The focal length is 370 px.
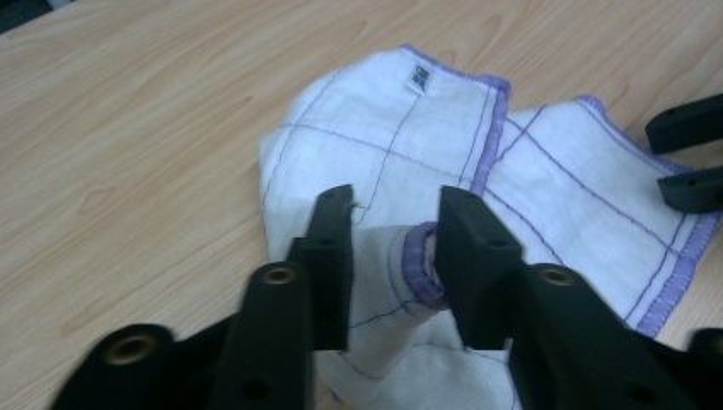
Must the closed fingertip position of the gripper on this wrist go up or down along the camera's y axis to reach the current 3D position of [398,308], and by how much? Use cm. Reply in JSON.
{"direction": "down", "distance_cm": 2.2}

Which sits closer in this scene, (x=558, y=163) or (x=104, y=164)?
(x=558, y=163)

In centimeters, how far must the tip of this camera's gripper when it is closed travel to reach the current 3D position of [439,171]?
6.6

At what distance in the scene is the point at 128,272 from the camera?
0.577 feet

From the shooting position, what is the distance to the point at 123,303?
169mm

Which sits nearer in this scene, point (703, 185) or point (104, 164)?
point (703, 185)

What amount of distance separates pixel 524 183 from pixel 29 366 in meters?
0.232

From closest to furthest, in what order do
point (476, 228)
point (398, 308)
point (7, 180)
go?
point (476, 228), point (398, 308), point (7, 180)

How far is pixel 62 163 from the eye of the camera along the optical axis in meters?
0.211

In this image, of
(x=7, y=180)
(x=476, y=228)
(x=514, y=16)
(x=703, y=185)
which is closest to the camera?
(x=476, y=228)

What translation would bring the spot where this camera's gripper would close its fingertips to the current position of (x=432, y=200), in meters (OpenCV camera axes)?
(0.022, -0.010, 0.050)

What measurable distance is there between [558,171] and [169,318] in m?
0.194

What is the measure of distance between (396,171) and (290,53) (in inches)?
5.20

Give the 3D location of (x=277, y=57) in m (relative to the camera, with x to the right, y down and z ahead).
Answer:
(-0.056, -0.098, 0.245)

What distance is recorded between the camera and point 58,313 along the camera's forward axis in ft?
0.551

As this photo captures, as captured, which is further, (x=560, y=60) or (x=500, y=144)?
(x=560, y=60)

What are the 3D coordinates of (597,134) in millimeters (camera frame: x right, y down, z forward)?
(120, -36, 188)

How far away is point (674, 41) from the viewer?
0.758ft

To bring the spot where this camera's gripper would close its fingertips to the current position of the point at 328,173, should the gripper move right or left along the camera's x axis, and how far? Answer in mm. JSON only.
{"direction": "left", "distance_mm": 24}

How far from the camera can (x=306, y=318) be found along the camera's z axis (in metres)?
0.061

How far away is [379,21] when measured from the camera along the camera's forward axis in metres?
0.257

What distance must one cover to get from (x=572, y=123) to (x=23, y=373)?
276 mm

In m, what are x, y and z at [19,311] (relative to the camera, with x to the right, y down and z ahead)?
(-0.158, 0.049, 0.169)

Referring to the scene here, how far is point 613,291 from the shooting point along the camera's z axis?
0.510ft

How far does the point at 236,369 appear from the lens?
51 mm

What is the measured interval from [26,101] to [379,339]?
0.911ft

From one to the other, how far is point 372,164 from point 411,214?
2.9 centimetres
